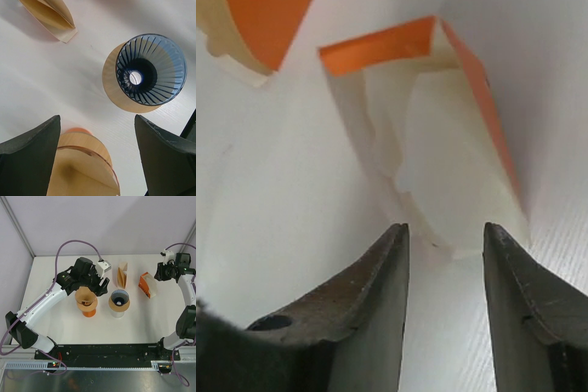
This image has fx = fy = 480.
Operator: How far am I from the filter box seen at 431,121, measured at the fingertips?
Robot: 7.9 cm.
